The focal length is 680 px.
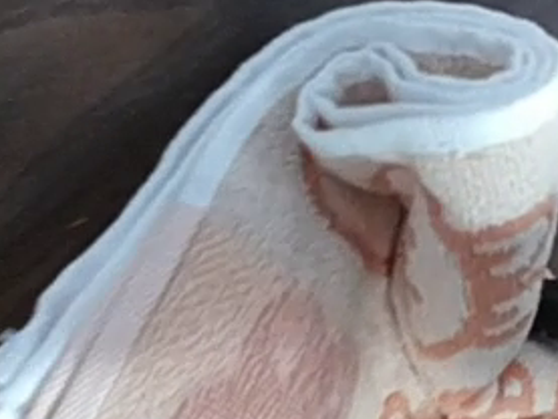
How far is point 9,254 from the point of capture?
0.126m

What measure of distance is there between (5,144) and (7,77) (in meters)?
0.012

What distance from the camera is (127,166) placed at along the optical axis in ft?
0.451

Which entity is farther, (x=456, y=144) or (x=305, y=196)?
(x=305, y=196)

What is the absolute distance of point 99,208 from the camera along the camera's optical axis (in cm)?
13.5

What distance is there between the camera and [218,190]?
5.28 inches

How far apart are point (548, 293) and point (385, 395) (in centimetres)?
4.9

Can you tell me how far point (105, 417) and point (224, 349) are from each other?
27 millimetres

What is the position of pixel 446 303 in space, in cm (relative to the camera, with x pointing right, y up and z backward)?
(3.4, -2.0, -13.7)

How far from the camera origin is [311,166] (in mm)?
141

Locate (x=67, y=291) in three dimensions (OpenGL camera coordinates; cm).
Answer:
(-4.1, -1.6, -12.7)

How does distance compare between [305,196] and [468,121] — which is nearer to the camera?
[468,121]

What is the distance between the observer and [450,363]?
0.148 m

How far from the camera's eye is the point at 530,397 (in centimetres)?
15.8

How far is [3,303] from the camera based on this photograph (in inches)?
4.97

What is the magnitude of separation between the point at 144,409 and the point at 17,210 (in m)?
0.044

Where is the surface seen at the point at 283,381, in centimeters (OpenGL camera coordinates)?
(0.0, -3.5, -13.5)

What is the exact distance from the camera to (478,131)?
111 mm

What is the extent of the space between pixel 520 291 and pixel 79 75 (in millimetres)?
99

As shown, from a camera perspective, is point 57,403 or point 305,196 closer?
point 57,403
